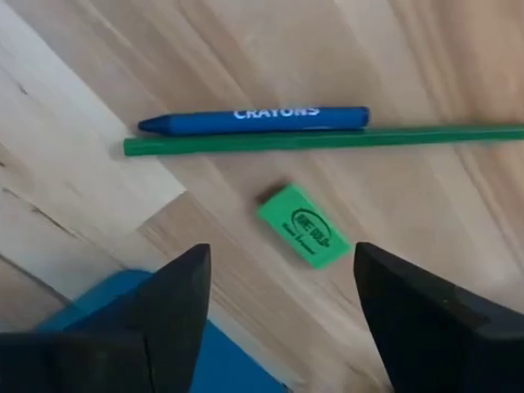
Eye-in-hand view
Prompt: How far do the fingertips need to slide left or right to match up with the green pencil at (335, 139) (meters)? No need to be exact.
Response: right 0.02 m

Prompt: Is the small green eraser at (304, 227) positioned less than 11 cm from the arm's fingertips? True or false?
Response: true

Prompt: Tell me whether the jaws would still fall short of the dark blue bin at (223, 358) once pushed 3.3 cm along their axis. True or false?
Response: true

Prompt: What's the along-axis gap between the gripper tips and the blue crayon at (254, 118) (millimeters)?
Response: 42 mm

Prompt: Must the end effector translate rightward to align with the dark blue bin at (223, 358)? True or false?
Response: false

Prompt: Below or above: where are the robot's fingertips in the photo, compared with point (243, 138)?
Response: below

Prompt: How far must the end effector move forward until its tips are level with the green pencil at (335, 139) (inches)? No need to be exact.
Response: 2 in

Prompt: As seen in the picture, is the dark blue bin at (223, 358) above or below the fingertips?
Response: below

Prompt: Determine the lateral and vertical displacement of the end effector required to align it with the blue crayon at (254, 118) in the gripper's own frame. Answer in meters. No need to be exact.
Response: left 0.01 m; up 0.04 m

